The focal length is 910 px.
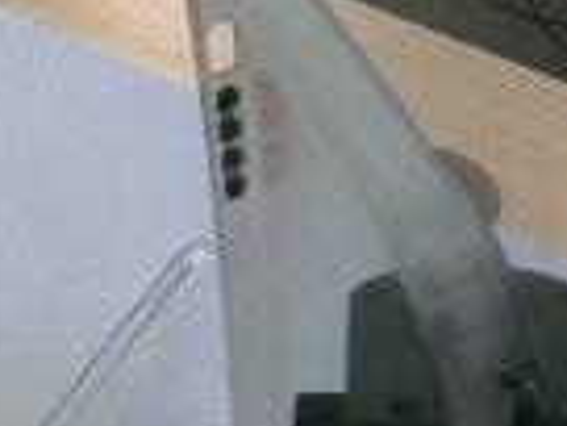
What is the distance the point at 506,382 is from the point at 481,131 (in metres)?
0.265

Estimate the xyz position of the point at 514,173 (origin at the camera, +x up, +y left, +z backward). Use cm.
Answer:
(1.4, -8.5, -32.8)

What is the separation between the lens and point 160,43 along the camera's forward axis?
0.372 meters

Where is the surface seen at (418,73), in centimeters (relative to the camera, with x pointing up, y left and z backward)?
(5.5, -5.5, -36.3)

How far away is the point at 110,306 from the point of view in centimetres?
25.9

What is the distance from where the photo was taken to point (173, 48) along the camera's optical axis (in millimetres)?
371

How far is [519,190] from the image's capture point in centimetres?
32.3

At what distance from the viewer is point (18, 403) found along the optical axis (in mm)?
240

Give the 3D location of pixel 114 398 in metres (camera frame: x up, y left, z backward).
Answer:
(-0.035, 0.031, -0.171)

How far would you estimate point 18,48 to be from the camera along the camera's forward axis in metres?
0.332

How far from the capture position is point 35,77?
32.3 cm

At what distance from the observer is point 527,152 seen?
33.5 cm

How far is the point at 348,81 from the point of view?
9.7 cm
